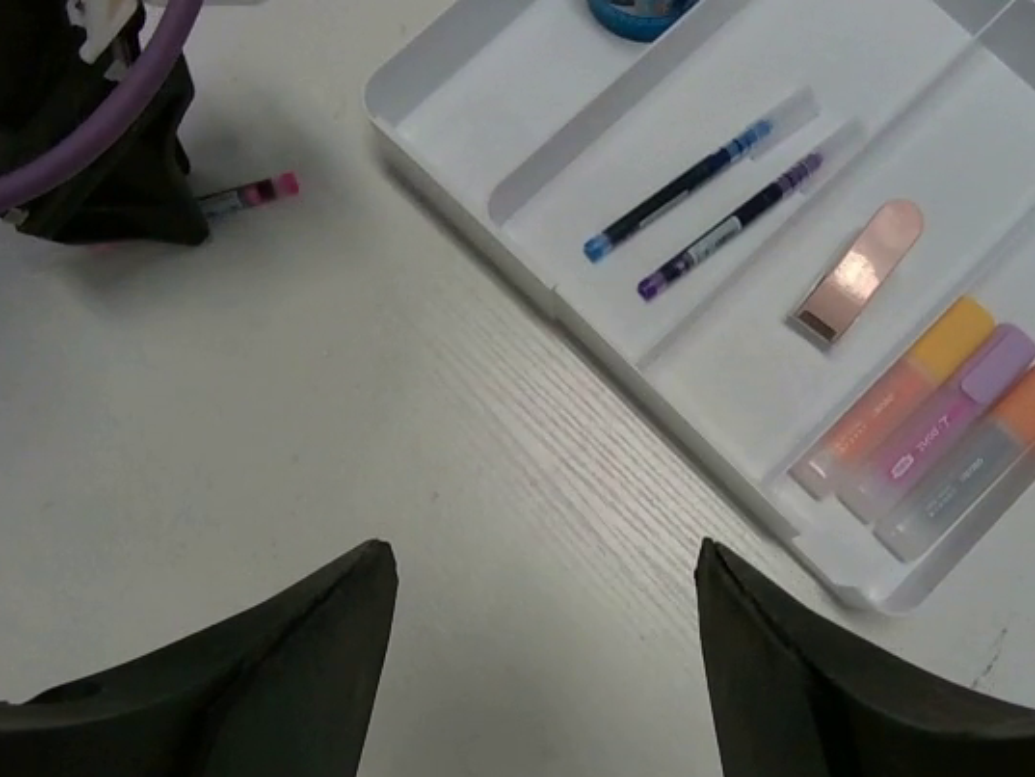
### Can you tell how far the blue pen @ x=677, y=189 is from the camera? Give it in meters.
0.372 meters

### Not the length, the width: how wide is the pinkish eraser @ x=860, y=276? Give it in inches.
0.8 inches

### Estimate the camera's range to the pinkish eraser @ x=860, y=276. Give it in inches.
13.4 inches

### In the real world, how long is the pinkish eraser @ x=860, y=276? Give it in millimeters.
70 millimeters

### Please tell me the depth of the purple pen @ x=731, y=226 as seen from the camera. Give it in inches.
14.4 inches

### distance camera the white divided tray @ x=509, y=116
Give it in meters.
0.384 meters

